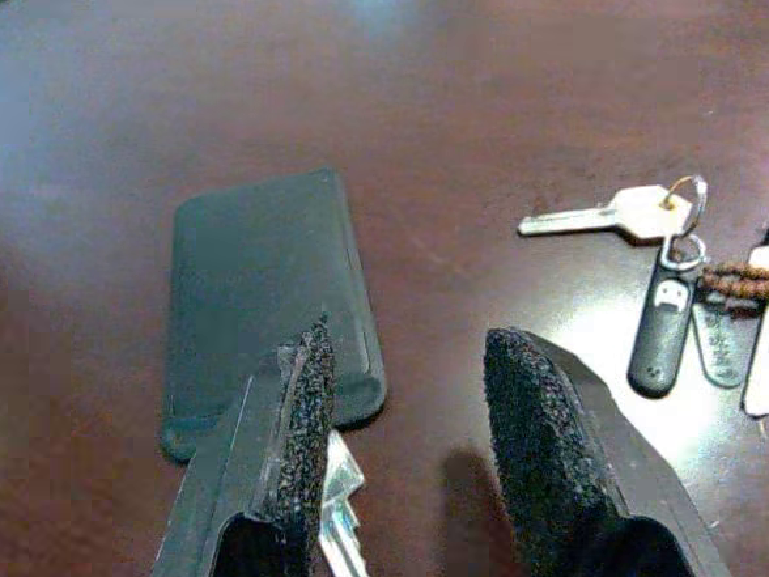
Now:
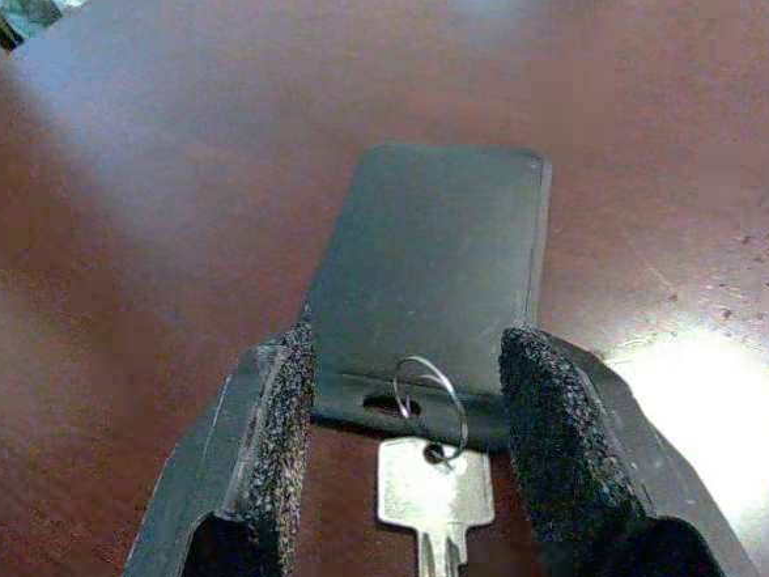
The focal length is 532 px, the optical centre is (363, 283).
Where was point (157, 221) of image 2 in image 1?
[6, 260]
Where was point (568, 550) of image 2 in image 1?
on the gripper
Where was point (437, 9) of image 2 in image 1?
[258, 38]
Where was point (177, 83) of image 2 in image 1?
[21, 128]
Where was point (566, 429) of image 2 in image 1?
on the gripper
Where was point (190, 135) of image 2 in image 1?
[35, 177]
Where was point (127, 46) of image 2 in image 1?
out of view
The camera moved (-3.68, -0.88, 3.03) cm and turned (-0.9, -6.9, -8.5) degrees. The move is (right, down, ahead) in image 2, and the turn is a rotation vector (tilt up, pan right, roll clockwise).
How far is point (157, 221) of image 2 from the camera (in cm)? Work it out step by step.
Same point in image 1: (6, 260)
Lens distortion: small
Corrected for the turn = (6, 260) rotated by (0.9, 6.9, 8.5) degrees = (99, 209)
Disparity in x = 99 - 157 = -58 px
Pixels from centre = 99 - 363 = -264 px
Depth = (focal length * move right - pixels from centre * move ahead) / disparity = (532 * (-3.68) - (-264) * 3.03) / (-58) = (-1957.76 - (-799.92)) / (-58) = -1157.84 / (-58) = 20.0 cm
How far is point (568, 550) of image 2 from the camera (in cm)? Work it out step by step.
Same point in image 1: it moves with the camera, so can't triangulate
Depth ≈ 7.6 cm
